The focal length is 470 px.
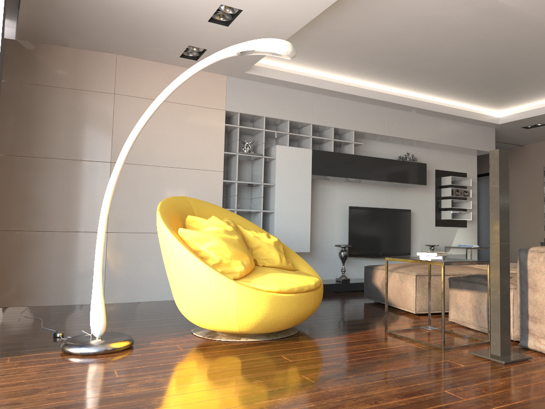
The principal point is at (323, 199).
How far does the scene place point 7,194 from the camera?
4.33 meters

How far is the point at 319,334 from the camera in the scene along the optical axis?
3382mm

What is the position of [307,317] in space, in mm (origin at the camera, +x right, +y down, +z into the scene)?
(-117, 846, 3380)

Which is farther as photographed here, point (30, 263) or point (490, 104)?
point (490, 104)

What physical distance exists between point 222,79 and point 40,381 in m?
3.81

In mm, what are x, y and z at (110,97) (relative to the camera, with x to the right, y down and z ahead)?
(-2144, -1030, 4703)

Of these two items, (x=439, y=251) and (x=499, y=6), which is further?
(x=439, y=251)

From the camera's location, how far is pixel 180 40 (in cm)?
437

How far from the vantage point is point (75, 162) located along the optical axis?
14.9 feet

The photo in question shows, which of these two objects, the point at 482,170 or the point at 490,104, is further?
the point at 482,170

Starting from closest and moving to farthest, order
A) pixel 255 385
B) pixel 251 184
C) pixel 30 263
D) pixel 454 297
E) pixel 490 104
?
1. pixel 255 385
2. pixel 454 297
3. pixel 30 263
4. pixel 251 184
5. pixel 490 104

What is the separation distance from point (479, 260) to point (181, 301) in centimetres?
202

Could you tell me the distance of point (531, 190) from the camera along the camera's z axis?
8.85 meters

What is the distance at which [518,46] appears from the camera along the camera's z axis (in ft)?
15.8

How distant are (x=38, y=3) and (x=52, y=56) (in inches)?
36.3

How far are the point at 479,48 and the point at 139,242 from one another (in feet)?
13.3

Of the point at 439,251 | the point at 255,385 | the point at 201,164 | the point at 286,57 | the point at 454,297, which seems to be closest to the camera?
the point at 255,385

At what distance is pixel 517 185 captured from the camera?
30.1ft

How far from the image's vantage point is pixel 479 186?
10296mm

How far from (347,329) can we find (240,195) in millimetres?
2676

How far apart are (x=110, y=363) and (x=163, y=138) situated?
2.89 metres

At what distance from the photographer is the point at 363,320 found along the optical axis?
157 inches

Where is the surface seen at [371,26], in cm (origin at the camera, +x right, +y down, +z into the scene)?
(45, -164, 442)
